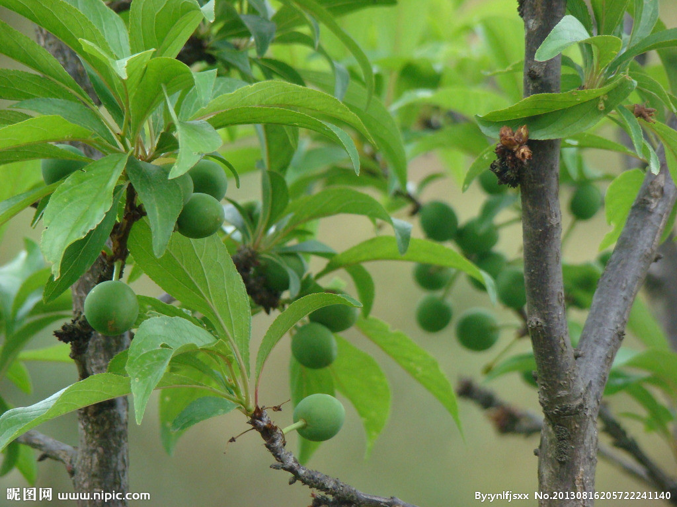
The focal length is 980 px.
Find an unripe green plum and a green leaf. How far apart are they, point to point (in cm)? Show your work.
Unripe green plum: at (111, 307), depth: about 36.9 cm
Green leaf: at (283, 100), depth: about 36.6 cm
Gap across the image: about 10.1 cm
Depth gap = 36.9 - 36.6 = 0.3 cm
Total distance = sqrt(gap across the image^2 + depth gap^2) = sqrt(10.1^2 + 0.3^2) = 10.1 cm
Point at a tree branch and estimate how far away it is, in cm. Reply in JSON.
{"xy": [51, 449], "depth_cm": 46.7}
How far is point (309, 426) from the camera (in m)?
0.390
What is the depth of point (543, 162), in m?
0.386
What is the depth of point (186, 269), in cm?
40.2
